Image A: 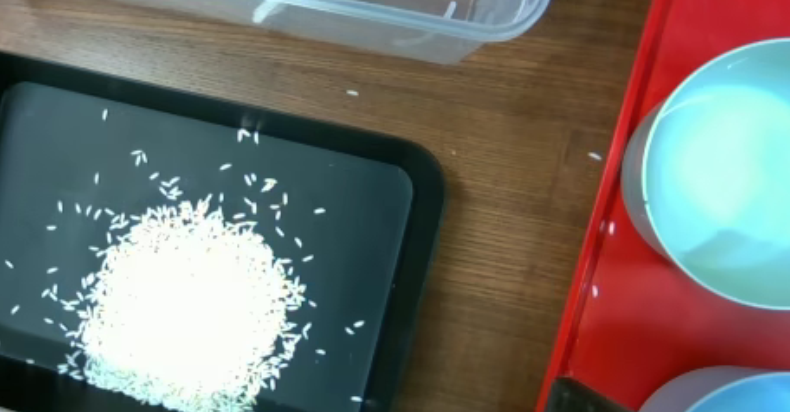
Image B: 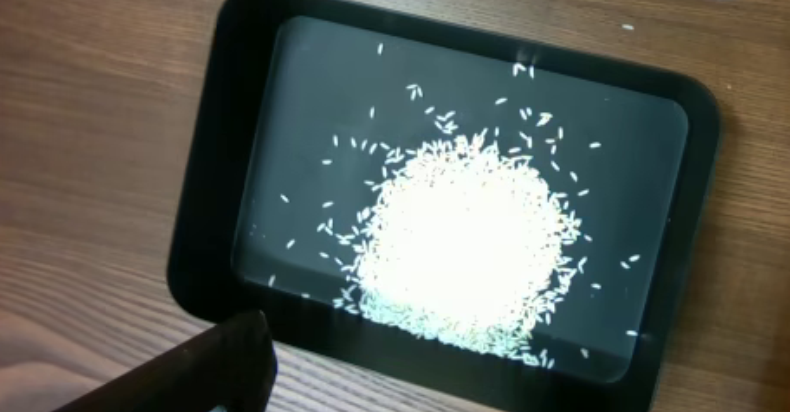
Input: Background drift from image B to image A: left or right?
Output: left
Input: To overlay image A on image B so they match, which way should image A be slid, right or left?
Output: right
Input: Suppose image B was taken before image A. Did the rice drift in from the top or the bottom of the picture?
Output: the top
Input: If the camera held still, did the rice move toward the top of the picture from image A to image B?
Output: yes
